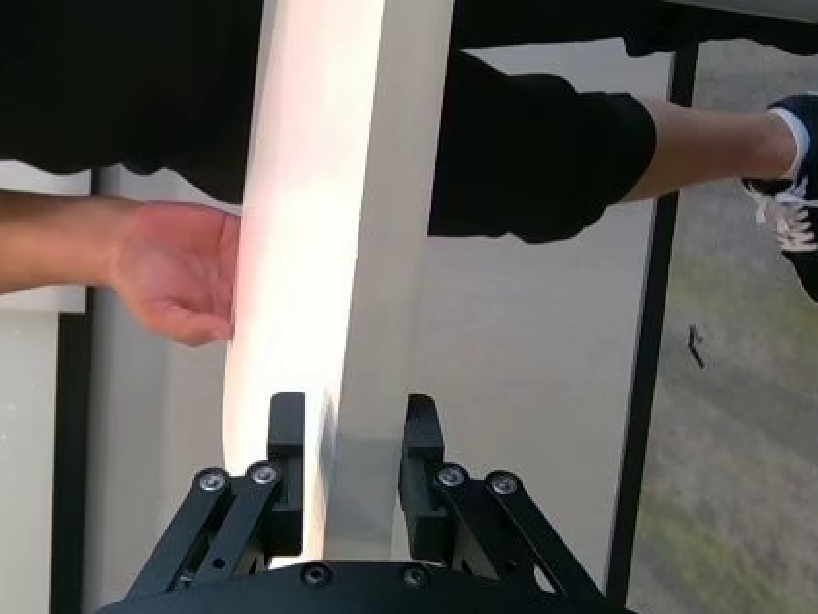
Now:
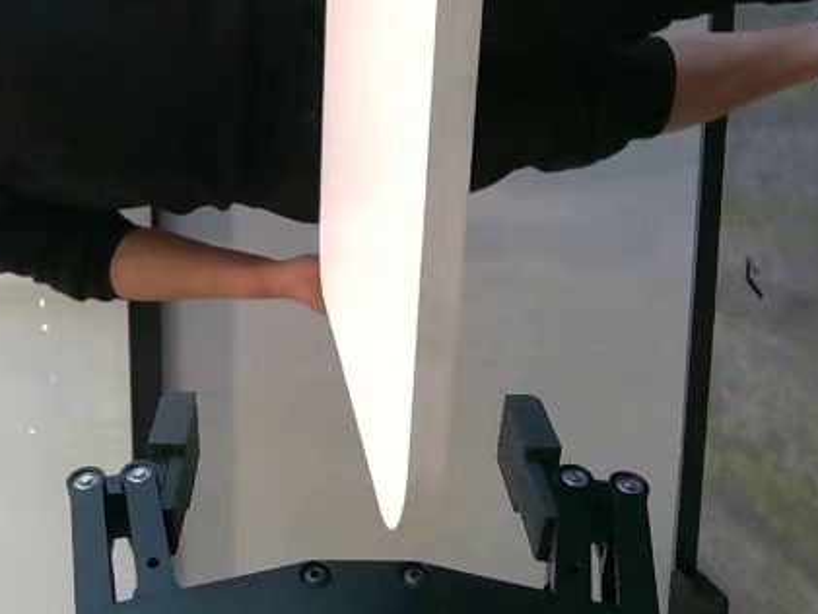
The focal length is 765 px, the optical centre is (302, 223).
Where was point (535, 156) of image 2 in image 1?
[486, 225]
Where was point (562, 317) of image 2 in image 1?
[505, 372]
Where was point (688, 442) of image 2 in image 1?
[622, 503]
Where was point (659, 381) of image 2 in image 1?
[597, 441]
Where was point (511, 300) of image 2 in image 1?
[456, 352]
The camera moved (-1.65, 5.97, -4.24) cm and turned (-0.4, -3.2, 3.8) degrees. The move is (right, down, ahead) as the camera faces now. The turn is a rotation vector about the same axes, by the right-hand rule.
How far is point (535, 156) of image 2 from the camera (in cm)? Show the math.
Same point in image 1: (486, 225)
Lens distortion: small
With the camera's turn undone = (486, 225) rotated by (0.4, 3.2, -3.8) degrees = (531, 206)
Parallax in y = 206 - 156 = 50 px
Pixels from centre = 206 - 223 = -17 px
Depth = (focal length * move down - pixels from centre * move ahead) / parallax = (765 * 5.97 - (-17) * (-4.24)) / 50 = (4567.05 - 72.08) / 50 = 4494.97 / 50 = 89.9 cm
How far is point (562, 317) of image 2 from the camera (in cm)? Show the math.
Same point in image 1: (505, 372)
Lens distortion: small
With the camera's turn undone = (505, 372) rotated by (0.4, 3.2, -3.8) degrees = (561, 354)
Parallax in y = 354 - 317 = 37 px
Pixels from centre = 354 - 223 = 131 px
Depth = (focal length * move down - pixels from centre * move ahead) / parallax = (765 * 5.97 - 131 * (-4.24)) / 37 = (4567.05 - (-555.44)) / 37 = 5122.49 / 37 = 138.4 cm
